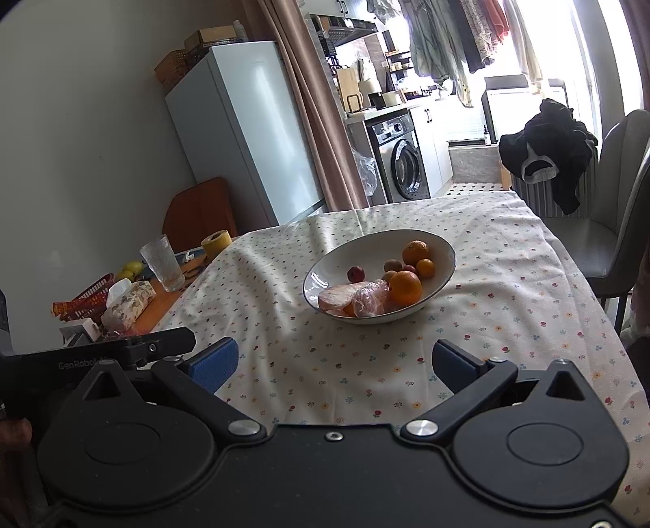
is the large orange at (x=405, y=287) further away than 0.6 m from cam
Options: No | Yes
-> No
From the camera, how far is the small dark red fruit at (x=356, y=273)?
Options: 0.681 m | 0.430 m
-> 0.430 m
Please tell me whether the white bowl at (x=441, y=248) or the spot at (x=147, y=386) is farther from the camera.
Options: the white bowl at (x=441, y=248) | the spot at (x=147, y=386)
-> the white bowl at (x=441, y=248)
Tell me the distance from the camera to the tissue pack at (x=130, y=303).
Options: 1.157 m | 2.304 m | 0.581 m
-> 0.581 m
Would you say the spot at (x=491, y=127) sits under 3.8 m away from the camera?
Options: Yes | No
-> Yes
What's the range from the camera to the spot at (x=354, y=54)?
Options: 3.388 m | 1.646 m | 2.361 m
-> 2.361 m
